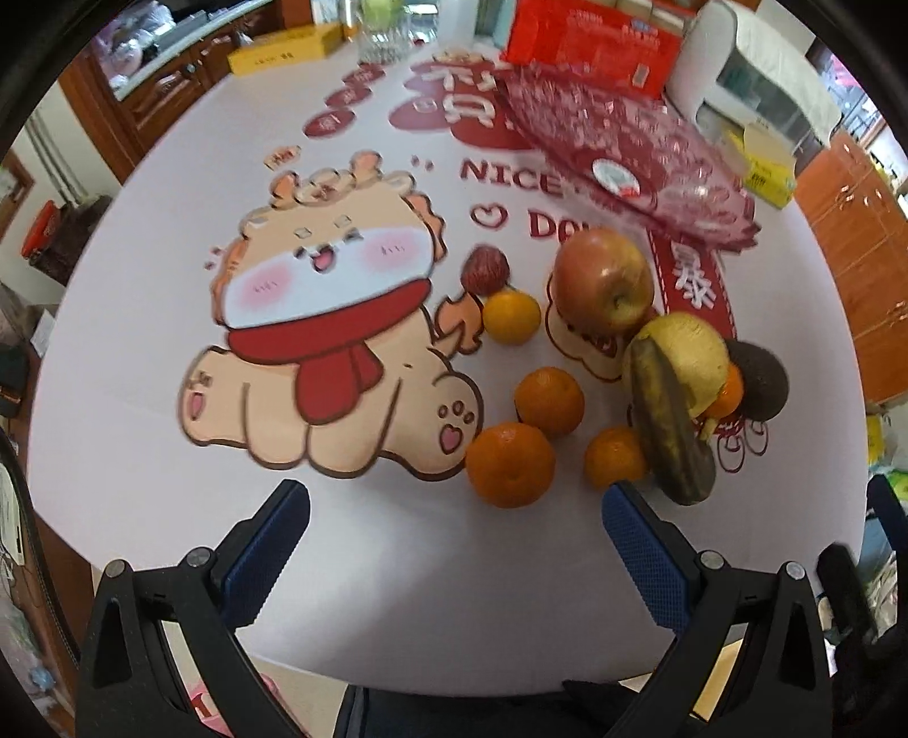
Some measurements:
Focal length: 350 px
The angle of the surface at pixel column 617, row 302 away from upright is 33 degrees.
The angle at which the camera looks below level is 71 degrees.
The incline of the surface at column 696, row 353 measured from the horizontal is 20 degrees.
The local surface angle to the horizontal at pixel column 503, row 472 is 18 degrees.
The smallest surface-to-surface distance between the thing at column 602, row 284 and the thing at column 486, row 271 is 2.6 centimeters.
